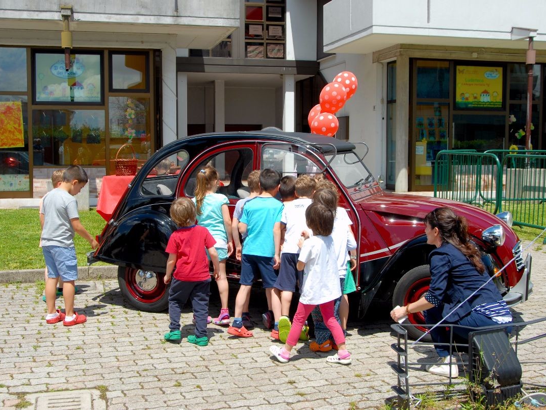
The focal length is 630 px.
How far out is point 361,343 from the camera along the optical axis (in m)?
5.78

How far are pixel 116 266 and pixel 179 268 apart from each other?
2864mm

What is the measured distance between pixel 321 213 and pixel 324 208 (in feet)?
0.18

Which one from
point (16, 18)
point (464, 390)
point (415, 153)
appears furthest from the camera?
point (415, 153)

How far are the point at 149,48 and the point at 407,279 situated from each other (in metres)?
12.1

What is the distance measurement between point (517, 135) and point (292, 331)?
15.5 metres

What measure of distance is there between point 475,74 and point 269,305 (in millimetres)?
14170

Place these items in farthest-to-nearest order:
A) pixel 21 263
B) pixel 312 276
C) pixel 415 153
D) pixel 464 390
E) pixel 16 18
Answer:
pixel 415 153 > pixel 16 18 > pixel 21 263 > pixel 312 276 > pixel 464 390

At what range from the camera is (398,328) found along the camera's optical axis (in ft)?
13.4

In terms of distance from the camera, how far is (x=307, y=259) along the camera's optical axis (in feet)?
17.0

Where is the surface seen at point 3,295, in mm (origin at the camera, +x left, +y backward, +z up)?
(3189, -7426, -1067)

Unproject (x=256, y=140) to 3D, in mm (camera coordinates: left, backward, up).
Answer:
(167, -6437, 657)

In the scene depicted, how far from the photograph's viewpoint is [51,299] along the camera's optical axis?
628cm

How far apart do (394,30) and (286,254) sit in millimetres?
11406

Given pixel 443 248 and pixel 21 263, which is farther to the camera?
pixel 21 263

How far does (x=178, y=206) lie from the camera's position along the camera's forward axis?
570cm

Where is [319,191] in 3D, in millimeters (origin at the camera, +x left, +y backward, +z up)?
(-405, -5427, 114)

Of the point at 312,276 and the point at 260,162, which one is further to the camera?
the point at 260,162

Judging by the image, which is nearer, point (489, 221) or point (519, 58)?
point (489, 221)

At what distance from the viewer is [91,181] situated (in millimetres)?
15702

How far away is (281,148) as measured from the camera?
6.40 m

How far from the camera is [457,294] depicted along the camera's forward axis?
15.4 ft

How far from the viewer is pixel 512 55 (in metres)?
18.1
